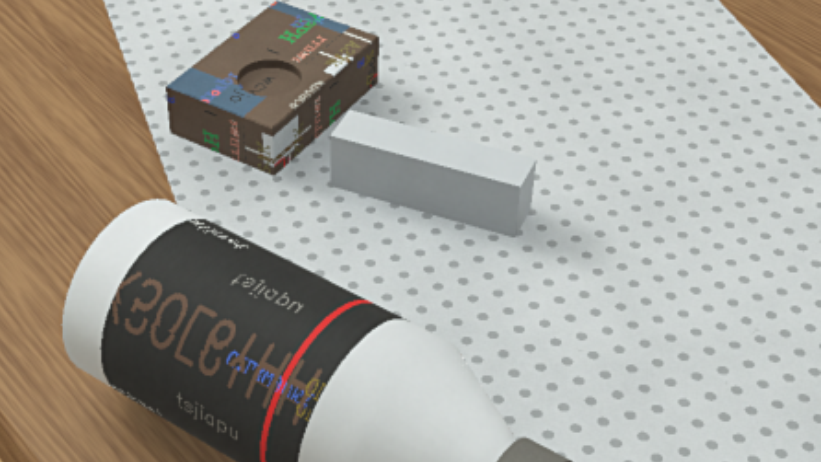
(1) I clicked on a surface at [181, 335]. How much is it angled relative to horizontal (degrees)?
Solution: 47
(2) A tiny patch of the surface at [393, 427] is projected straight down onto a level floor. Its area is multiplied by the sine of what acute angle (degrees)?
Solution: 46
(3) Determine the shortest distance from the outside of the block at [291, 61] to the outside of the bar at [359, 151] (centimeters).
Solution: 1.7
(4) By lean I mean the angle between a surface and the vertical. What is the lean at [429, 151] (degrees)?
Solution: 89
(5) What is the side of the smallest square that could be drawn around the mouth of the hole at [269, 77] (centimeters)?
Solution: 2.3
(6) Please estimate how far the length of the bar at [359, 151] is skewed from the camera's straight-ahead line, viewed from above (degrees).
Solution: 69
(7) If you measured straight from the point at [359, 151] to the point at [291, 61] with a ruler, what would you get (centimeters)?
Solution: 5.6
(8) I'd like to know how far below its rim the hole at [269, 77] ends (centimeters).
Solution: 0.4
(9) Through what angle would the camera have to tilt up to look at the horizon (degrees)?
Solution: 40
